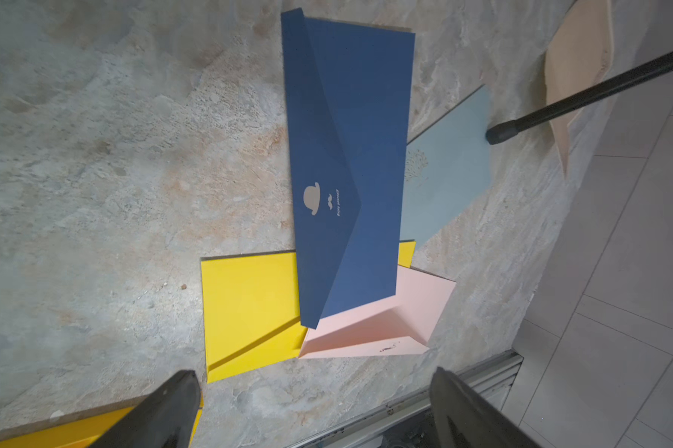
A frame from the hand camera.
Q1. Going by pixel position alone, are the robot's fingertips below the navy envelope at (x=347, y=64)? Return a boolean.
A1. True.

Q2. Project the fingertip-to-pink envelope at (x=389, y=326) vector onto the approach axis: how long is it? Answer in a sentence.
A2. Moving straight along its axis, the tool tip reaches the level of the pink envelope at (x=389, y=326) after 0.146 metres.

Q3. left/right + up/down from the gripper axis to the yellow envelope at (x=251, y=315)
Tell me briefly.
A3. Go 0.054 metres to the left and 0.065 metres down.

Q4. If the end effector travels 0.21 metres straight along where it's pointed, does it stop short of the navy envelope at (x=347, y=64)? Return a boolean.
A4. False

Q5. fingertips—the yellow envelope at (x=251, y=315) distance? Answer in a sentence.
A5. From the end effector fingertips to the yellow envelope at (x=251, y=315) it is 0.132 metres.

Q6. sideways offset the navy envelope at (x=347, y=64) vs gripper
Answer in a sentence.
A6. Measured left/right from the fingertips, the navy envelope at (x=347, y=64) sits 0.023 metres to the right.

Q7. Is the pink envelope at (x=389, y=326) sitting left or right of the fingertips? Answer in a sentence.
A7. Relative to my fingers, the pink envelope at (x=389, y=326) is on my right.

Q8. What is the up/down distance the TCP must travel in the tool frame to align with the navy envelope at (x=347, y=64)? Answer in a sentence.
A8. In the gripper's frame, the navy envelope at (x=347, y=64) sits relative to its pointing line, up or down, at 0.110 metres up.

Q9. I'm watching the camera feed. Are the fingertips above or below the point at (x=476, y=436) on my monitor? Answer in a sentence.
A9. The fingertips appear above the point at (x=476, y=436) in the photo.

